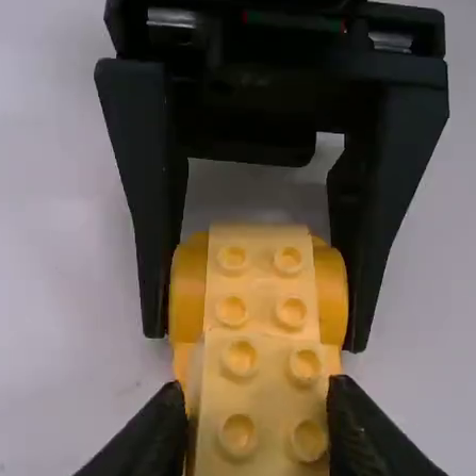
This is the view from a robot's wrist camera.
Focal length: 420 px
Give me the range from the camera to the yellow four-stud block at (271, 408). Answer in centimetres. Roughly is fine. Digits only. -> 9
